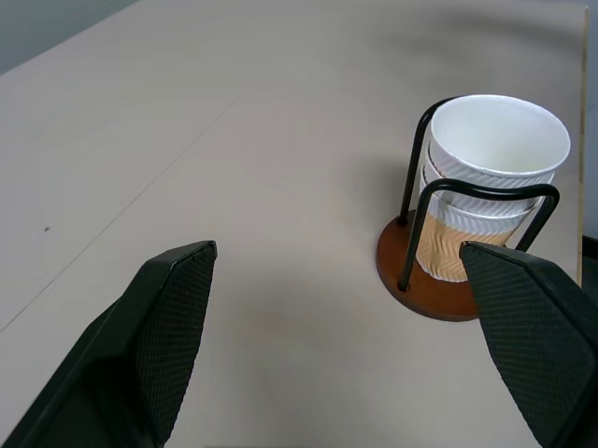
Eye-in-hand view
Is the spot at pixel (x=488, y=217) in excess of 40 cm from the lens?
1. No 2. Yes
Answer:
1
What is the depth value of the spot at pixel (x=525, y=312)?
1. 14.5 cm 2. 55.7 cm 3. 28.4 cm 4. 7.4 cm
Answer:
4
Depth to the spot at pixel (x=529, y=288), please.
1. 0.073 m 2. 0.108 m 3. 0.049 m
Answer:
1
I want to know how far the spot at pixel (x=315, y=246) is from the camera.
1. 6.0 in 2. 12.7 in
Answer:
2
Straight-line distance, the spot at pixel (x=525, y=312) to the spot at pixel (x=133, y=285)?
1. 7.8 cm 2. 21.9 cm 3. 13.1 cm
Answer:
1
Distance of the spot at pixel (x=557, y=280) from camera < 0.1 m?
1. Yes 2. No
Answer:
1
